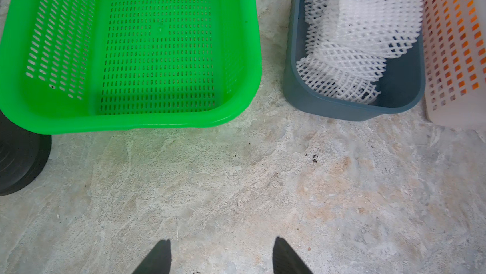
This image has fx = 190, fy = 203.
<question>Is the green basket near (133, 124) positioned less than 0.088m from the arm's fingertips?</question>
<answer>No.</answer>
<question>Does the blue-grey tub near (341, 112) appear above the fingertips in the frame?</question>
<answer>Yes.</answer>
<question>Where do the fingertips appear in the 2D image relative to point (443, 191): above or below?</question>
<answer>Below.</answer>
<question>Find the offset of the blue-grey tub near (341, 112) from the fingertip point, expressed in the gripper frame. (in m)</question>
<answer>0.153m to the right, then 0.001m up, then 0.171m forward.</answer>
